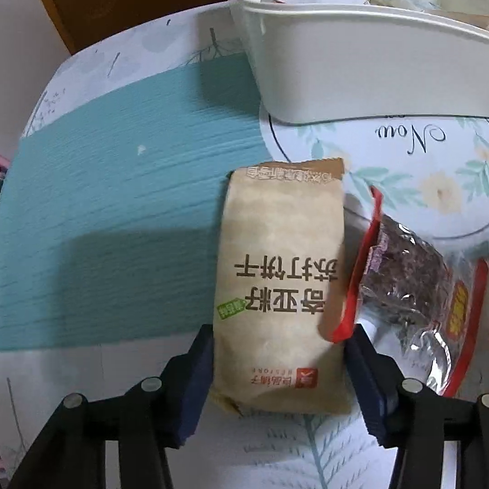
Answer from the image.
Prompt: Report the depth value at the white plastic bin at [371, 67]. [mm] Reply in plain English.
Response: The depth of the white plastic bin at [371, 67] is 118mm.

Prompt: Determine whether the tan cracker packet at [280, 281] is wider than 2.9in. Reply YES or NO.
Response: NO

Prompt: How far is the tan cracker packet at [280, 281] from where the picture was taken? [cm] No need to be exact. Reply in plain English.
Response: The tan cracker packet at [280, 281] is at a depth of 12cm.

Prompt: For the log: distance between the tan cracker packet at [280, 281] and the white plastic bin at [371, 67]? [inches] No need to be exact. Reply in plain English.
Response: From the tan cracker packet at [280, 281] to the white plastic bin at [371, 67] it is 5in.

